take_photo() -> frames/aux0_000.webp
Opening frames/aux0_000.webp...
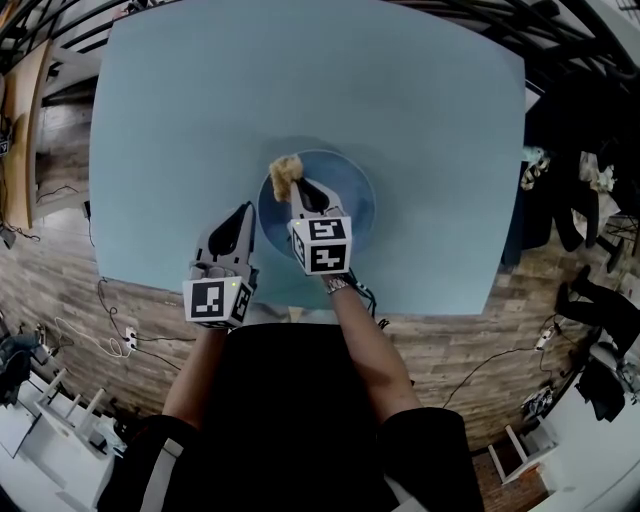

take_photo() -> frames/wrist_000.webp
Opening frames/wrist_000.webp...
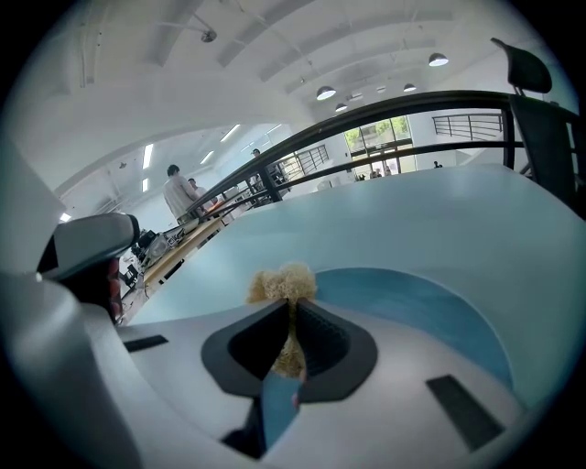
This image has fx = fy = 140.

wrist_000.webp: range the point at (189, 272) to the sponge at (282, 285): 0.46 m
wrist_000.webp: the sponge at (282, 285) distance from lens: 0.11 m
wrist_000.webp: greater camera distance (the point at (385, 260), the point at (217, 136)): The point at (217, 136)
